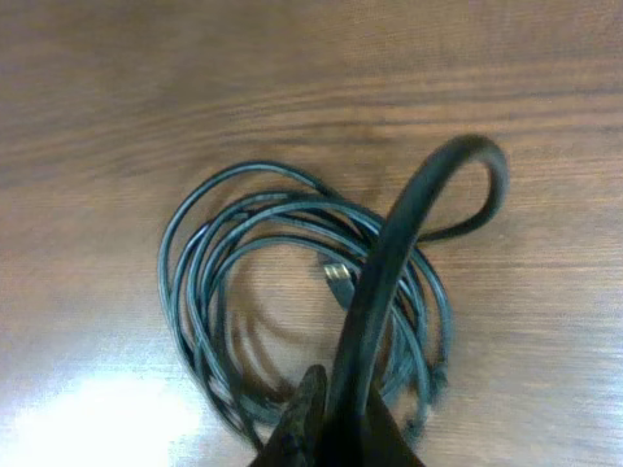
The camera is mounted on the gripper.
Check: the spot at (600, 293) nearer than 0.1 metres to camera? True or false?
false
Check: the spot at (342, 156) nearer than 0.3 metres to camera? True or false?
true
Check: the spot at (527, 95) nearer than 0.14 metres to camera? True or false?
false
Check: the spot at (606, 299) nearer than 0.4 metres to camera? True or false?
true
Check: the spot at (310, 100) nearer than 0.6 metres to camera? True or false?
true
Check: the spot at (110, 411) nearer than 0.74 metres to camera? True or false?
true
